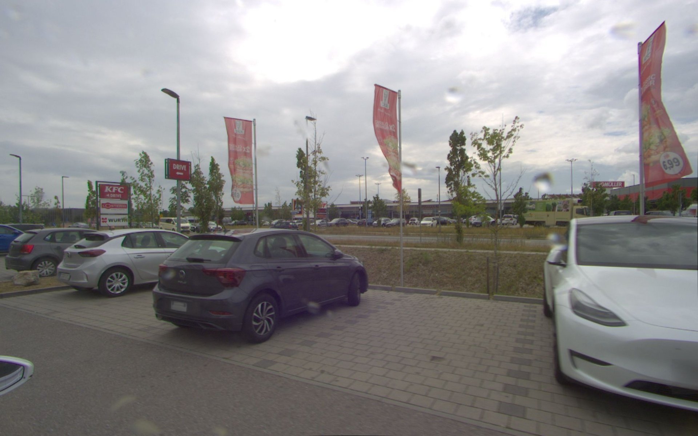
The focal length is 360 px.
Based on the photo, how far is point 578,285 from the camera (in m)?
3.30

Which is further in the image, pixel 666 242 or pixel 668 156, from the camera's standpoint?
pixel 668 156

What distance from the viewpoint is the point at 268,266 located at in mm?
4755

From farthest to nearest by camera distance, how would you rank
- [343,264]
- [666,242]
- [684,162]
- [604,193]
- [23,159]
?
[604,193], [23,159], [684,162], [343,264], [666,242]

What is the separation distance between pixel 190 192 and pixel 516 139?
14.7 meters

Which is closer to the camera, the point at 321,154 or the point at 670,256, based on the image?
the point at 670,256

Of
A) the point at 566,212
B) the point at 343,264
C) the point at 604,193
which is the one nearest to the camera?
the point at 343,264

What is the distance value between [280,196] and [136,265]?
51.2 metres

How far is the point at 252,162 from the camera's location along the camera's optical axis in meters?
17.5

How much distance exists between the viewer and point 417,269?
15238 millimetres

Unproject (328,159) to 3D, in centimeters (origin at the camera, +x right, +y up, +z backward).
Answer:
(-88, 269, -1531)

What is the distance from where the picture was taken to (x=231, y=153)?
16812 millimetres

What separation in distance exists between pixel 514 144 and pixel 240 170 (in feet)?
39.4

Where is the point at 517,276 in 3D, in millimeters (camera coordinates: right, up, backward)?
(6258, -1841, -13269)

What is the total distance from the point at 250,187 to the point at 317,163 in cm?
452

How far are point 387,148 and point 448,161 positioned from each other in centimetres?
830

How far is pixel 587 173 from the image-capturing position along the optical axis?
34.2 meters

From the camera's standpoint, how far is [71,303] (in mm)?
7000

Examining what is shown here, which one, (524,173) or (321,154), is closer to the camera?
(524,173)

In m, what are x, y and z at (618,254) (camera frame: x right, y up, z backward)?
(3.74, -0.40, -4.96)

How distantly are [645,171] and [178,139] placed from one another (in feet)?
48.0

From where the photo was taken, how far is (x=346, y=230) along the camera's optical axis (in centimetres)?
4154

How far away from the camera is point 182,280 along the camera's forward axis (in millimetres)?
4573
